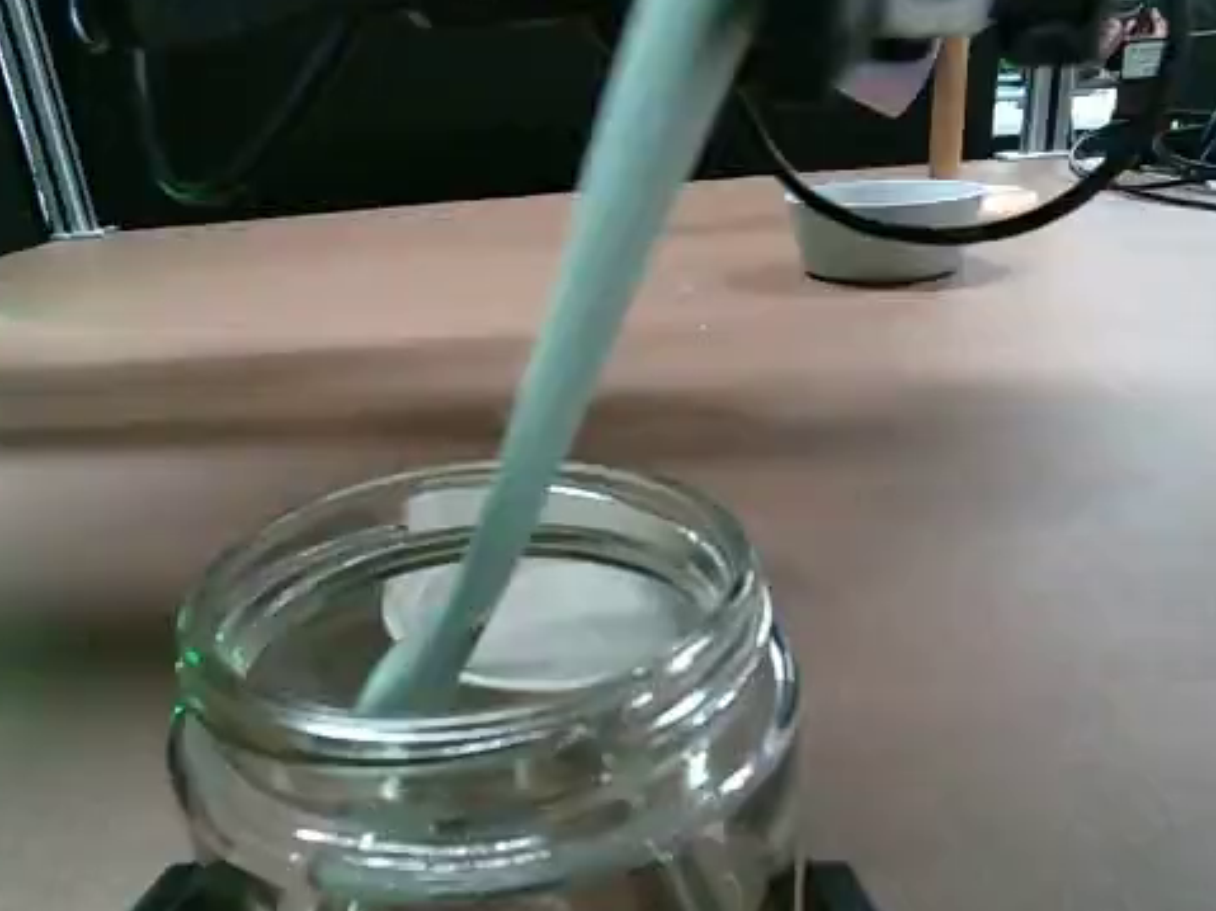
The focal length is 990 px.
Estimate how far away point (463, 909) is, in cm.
11.0
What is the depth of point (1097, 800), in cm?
17.6
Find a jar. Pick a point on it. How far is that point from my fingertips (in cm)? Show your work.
Where the fingertips would meet: pixel (520, 873), depth ≈ 15.6 cm
Jar: pixel (506, 904), depth ≈ 11.0 cm
Ahead = object depth − fingertip depth = 11.0 − 15.6 = -4.6 cm
Right of the fingertips ≈ 0.1 cm
Down from the fingertips ≈ -1.2 cm
Distance = √(ahead² + right² + down²) = √((-4.6)² + 0.1² + (-1.2)²) = 4.8 cm
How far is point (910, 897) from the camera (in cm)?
16.0
